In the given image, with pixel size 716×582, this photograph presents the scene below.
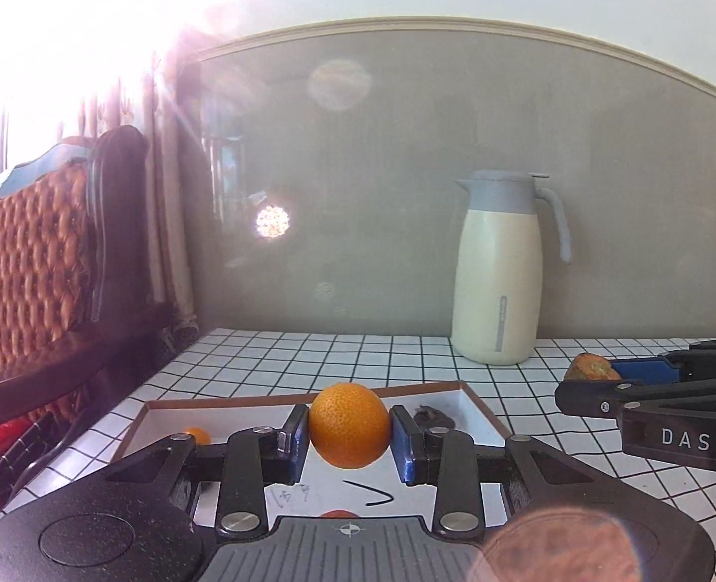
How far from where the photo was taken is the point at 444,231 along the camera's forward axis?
0.615 metres

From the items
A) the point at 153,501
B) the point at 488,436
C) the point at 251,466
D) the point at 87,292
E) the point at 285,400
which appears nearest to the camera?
the point at 153,501

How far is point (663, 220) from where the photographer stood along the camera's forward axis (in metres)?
0.539

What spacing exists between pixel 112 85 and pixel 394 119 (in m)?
0.564

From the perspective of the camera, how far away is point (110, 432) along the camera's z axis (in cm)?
33.5

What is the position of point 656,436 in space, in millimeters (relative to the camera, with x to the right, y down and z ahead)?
(111, 50, 97)

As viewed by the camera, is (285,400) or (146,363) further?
(146,363)

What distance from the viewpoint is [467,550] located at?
49 mm

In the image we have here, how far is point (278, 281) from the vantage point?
677 millimetres

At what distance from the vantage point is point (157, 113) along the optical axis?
22.76 inches

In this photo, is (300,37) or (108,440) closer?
(108,440)

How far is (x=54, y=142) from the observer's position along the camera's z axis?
580 millimetres

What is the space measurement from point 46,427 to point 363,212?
68.5 cm

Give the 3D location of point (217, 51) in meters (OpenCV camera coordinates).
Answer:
(-0.268, -0.476, 0.587)

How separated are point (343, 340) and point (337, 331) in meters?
0.069

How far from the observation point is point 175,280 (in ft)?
2.151

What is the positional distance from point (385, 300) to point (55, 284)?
59.8 centimetres
